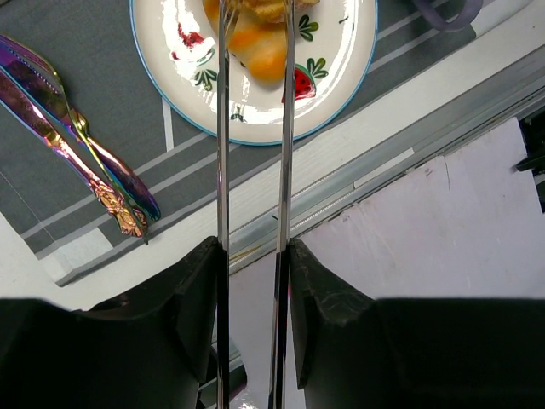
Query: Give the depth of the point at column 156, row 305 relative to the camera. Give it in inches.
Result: That's 3 inches.
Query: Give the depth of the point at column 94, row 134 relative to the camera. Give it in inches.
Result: That's 11 inches.
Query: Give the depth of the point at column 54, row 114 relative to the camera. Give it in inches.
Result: That's 11 inches.
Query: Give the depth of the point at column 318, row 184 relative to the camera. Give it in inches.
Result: That's 13 inches.
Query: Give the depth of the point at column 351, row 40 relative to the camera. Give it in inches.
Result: That's 12 inches.
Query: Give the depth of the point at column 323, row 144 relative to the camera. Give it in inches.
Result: That's 13 inches.
